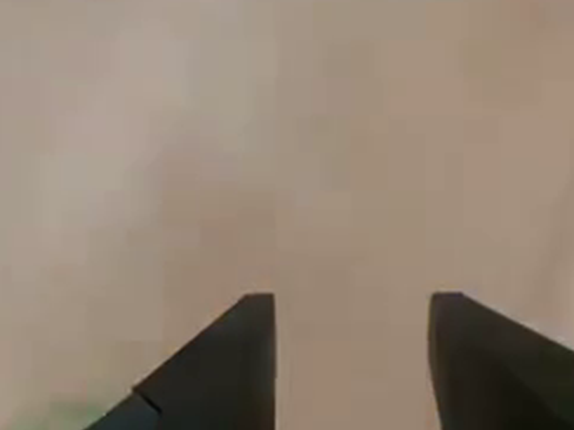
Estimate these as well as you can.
| the spot at pixel (476, 19) depth value | 21.7 cm |
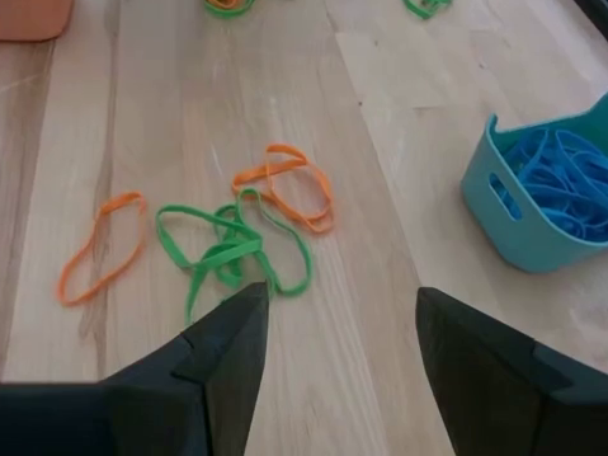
| the spot at pixel (387, 239) depth value | 27.4 cm |
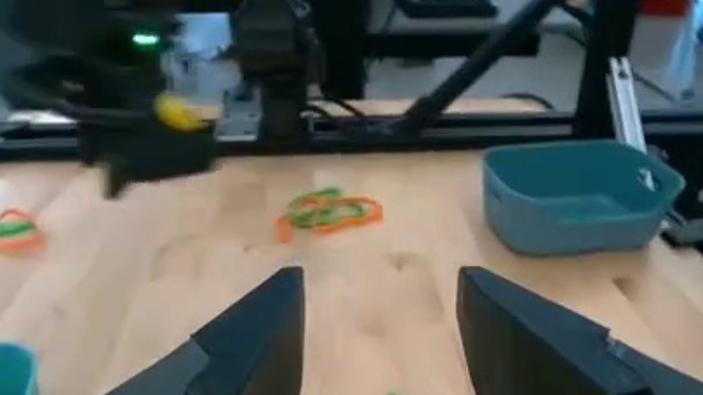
| the spot at pixel (65, 284) depth value | 43.6 cm |
